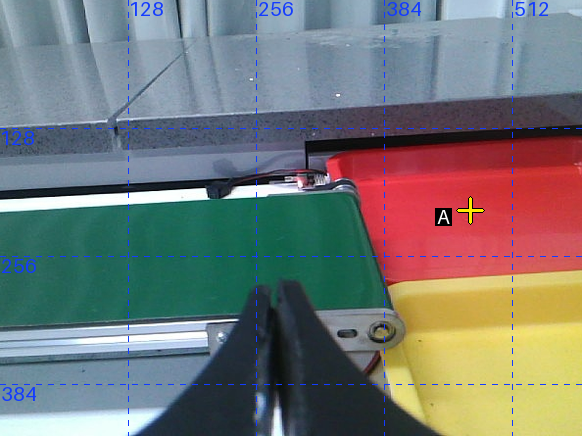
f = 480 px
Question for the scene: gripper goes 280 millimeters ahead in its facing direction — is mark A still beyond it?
Yes
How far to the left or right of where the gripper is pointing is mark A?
Right by 203 millimeters
